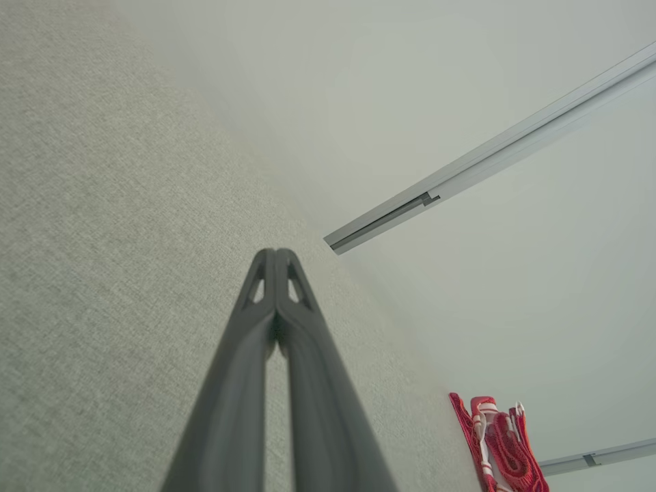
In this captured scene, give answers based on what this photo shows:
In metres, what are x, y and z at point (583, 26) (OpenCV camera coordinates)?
(0.416, -0.359, 0.569)

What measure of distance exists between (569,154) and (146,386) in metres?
0.795

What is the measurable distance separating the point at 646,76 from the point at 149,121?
0.800m

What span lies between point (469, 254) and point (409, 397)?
18.69 inches

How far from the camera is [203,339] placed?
20.3 centimetres

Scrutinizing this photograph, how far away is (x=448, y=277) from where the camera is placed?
850 mm

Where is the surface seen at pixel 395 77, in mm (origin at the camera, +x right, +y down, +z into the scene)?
(123, -309, 620)

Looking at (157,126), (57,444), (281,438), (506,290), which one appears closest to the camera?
(57,444)

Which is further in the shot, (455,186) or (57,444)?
(455,186)

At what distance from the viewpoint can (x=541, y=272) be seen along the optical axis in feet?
2.701

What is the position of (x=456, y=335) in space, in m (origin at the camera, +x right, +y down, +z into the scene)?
(0.337, 0.236, 0.946)

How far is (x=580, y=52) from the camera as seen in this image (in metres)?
0.589

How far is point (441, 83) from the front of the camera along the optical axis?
62.2cm

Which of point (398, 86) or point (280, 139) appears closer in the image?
point (398, 86)

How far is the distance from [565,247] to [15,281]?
923mm

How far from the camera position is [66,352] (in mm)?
137

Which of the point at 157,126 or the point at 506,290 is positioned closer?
the point at 157,126

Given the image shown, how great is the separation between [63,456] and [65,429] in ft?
0.033

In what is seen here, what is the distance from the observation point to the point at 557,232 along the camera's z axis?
30.28 inches

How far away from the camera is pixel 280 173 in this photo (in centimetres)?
72.6

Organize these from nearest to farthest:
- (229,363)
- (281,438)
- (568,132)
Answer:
1. (229,363)
2. (281,438)
3. (568,132)

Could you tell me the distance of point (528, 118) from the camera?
0.650 metres

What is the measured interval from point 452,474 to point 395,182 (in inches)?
20.03
